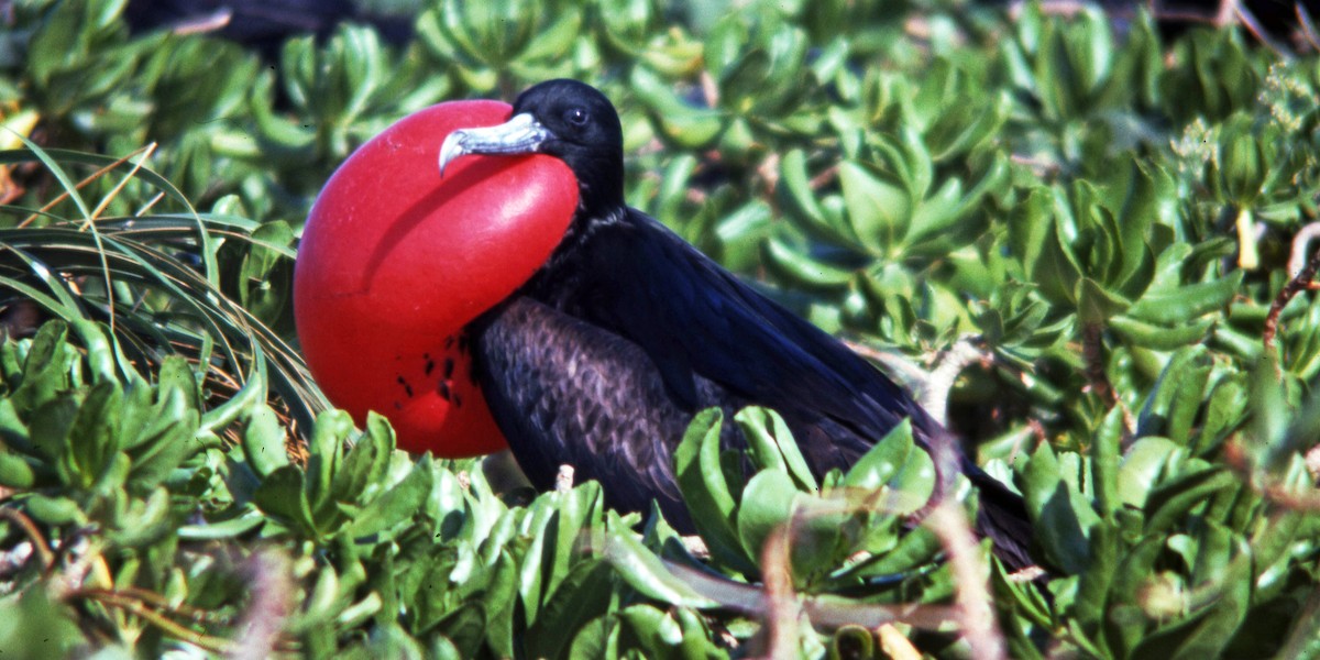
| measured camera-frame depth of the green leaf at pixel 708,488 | 1.7 m |
